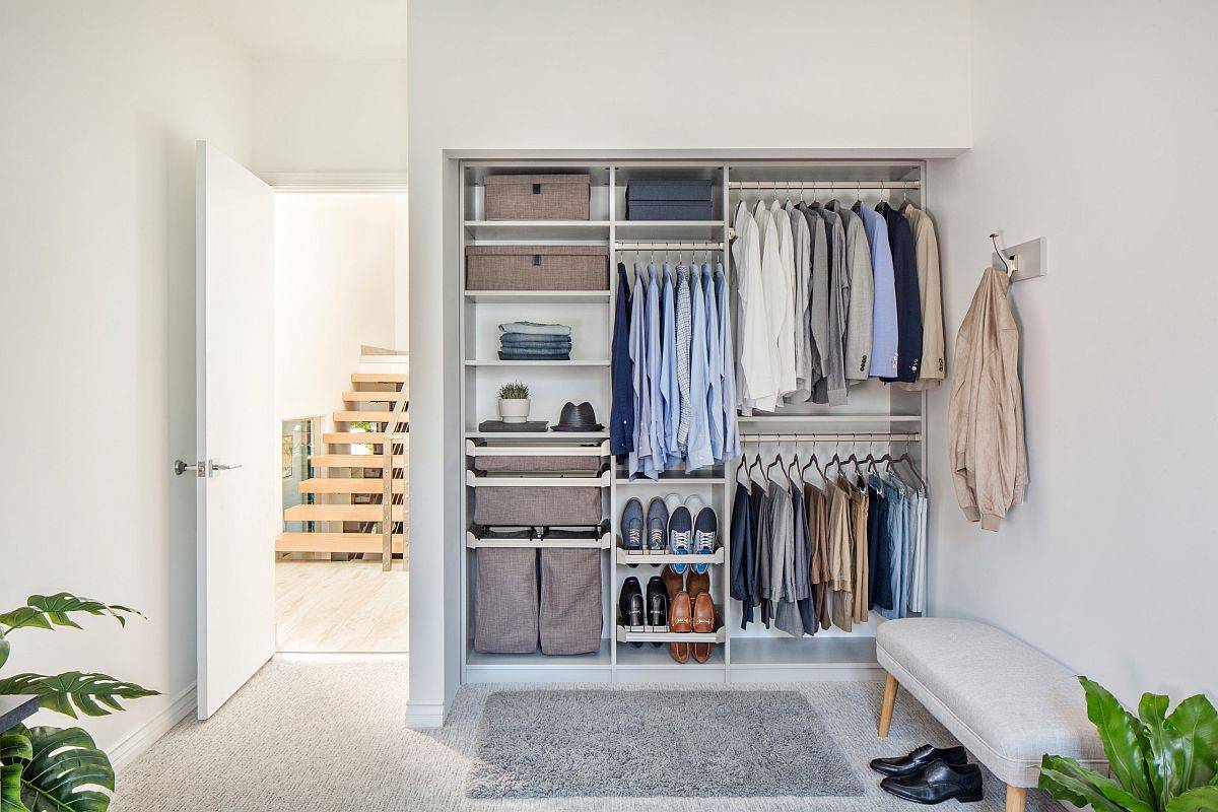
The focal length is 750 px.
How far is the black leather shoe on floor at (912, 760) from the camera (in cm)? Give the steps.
Opposite edges: (870, 767), (966, 750)
Actual size across the view ≈ 29.8 cm
Apparent size = √((966 - 870)² + (767 - 750)²) = 97 px
Distance from the camera = focal length × actual size / apparent size = 750 × 29.8 / 97 = 230.4 cm
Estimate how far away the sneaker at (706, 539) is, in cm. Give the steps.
Opposite edges: (706, 505), (702, 573)
Actual size across the view ≈ 27.4 cm
Apparent size = √((706 - 702)² + (573 - 505)²) = 68 px
Distance from the camera = focal length × actual size / apparent size = 750 × 27.4 / 68 = 302.2 cm
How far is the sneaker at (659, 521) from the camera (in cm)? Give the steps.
Opposite edges: (659, 497), (654, 553)
Actual size across the view ≈ 23.2 cm
Apparent size = √((659 - 654)² + (553 - 497)²) = 56 px
Distance from the camera = focal length × actual size / apparent size = 750 × 23.2 / 56 = 310.7 cm
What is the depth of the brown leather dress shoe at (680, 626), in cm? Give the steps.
Opposite edges: (680, 589), (680, 663)
Actual size across the view ≈ 30.0 cm
Apparent size = 663 - 589 = 74 px
Distance from the camera = focal length × actual size / apparent size = 750 × 30.0 / 74 = 304.1 cm
